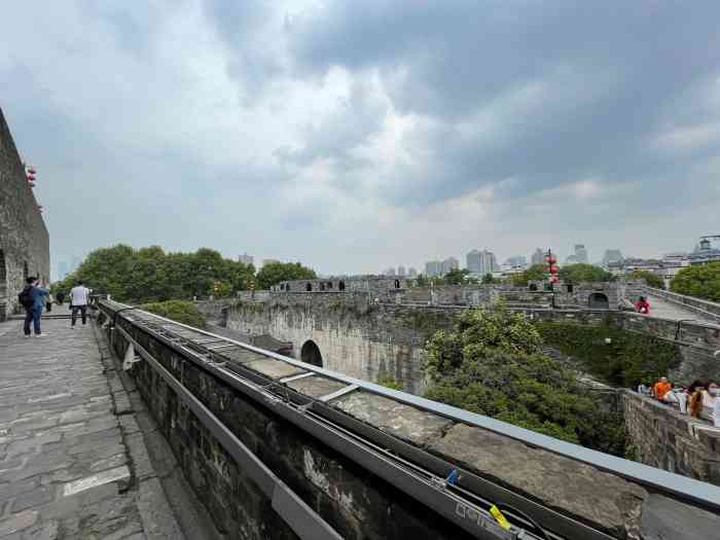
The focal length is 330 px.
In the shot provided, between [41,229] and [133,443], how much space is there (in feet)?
89.5

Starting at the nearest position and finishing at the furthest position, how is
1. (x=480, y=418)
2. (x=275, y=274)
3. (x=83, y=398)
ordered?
(x=480, y=418) → (x=83, y=398) → (x=275, y=274)

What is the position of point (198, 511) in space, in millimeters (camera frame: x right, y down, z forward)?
(-1039, 1550, 2117)

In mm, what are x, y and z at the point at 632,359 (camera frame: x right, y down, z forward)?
(6124, 2014, 7430)

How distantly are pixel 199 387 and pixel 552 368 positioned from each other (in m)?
6.76

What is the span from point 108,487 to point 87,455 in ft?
2.16

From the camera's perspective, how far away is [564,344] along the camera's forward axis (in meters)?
8.57

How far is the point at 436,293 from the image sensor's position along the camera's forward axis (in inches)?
671

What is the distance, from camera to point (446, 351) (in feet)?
28.0

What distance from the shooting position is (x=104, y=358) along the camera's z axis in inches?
240

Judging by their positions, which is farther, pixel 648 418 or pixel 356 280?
pixel 356 280

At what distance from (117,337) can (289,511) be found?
6587 mm

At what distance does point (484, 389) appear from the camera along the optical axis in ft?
18.7

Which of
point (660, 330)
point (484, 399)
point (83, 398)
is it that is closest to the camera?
point (83, 398)

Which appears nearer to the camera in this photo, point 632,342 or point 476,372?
point 476,372

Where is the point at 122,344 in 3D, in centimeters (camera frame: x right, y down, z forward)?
(-396, 124, 552)

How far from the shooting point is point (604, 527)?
721 mm

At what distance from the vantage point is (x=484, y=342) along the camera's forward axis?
7.79 meters

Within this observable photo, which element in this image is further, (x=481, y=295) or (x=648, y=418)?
(x=481, y=295)

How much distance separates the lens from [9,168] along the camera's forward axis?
12156mm

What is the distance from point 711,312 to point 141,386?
53.9 ft

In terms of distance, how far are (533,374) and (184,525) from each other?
20.2ft

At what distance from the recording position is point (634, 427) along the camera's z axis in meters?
6.24
